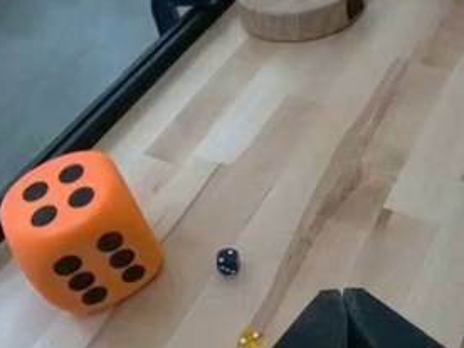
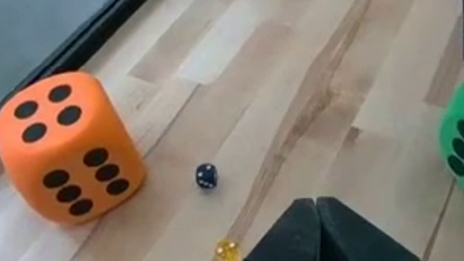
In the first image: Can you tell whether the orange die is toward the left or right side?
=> left
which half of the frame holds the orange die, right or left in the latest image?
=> left
